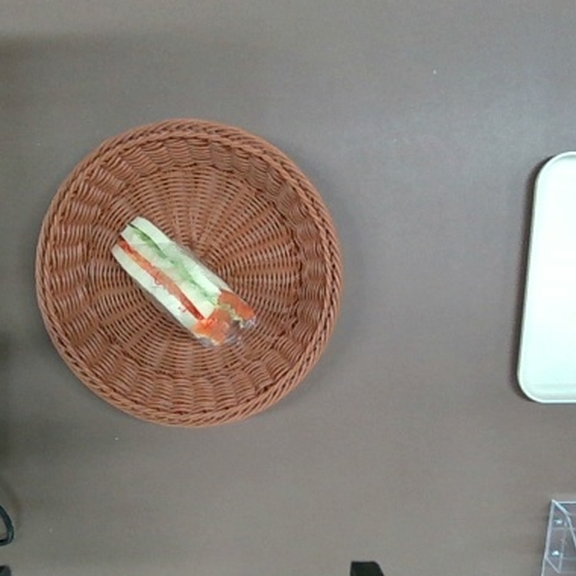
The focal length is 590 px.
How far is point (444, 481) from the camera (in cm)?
67.2
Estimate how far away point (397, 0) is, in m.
0.568
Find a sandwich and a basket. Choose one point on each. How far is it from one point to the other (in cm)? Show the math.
Sandwich: pixel (182, 282), depth ≈ 50.8 cm
Basket: pixel (103, 346), depth ≈ 60.4 cm
Offset in the image plane ≈ 11.0 cm
Depth offset = 60.4 − 50.8 = 9.6 cm
Total distance = √(offset in the image plane² + depth offset²) = √(11.0² + 9.6²) = 14.6 cm
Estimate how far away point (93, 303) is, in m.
0.603
